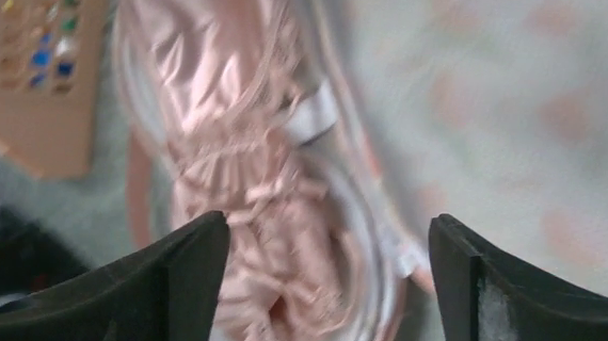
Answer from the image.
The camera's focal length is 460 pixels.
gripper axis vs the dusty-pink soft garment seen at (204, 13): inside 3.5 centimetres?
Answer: no
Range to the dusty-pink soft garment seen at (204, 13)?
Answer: 27.5 centimetres
